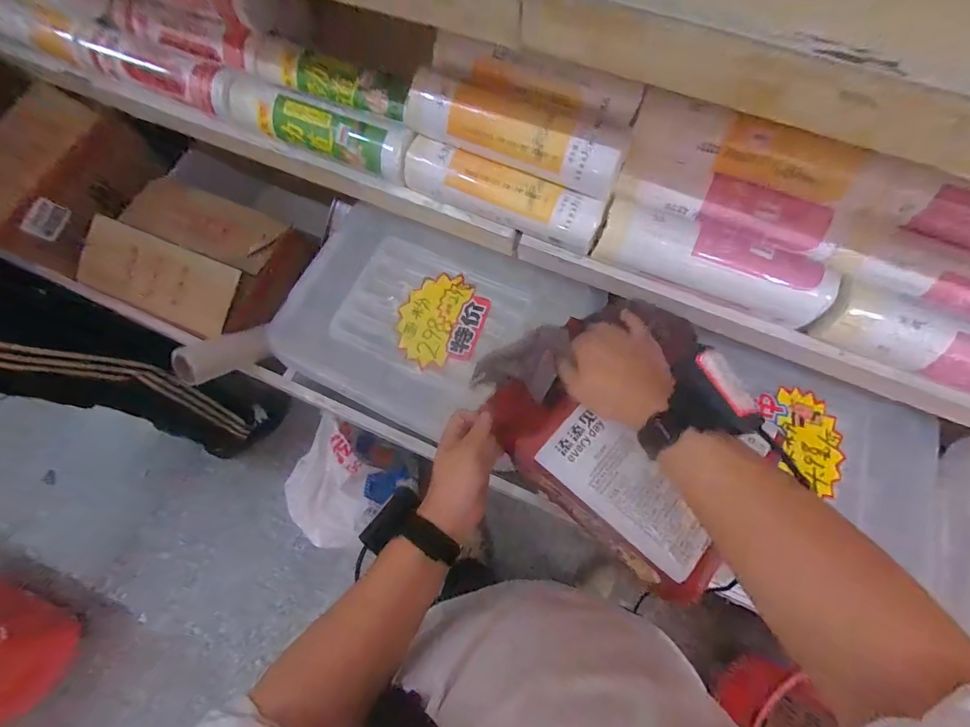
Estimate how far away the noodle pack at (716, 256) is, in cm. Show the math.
Opposite edges: (604, 223), (834, 303)
Real span ≈ 26.2 cm
Apparent span = √((834 − 604)² + (303 − 223)²) = 244 px
Focal length ≈ 430 px
Depth = focal length × real span ÷ apparent span = 430 × 26.2 ÷ 244 = 46.2 cm
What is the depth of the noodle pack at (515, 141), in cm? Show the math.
Opposite edges: (408, 91), (620, 169)
Real span ≈ 24.1 cm
Apparent span = √((620 − 408)² + (169 − 91)²) = 226 px
Depth = focal length × real span ÷ apparent span = 430 × 24.1 ÷ 226 = 45.9 cm
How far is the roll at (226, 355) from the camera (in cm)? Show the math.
Opposite edges: (173, 371), (267, 338)
Real span ≈ 15.5 cm
Apparent span = √((267 − 173)² + (371 − 338)²) = 100 px
Depth = focal length × real span ÷ apparent span = 430 × 15.5 ÷ 100 = 66.7 cm
